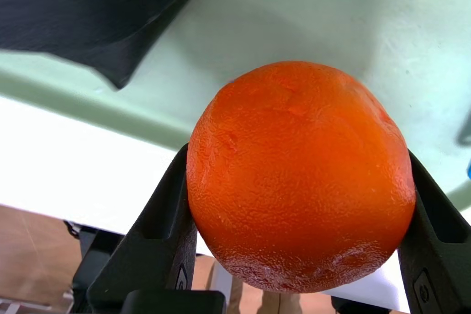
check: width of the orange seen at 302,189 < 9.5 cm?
Yes.
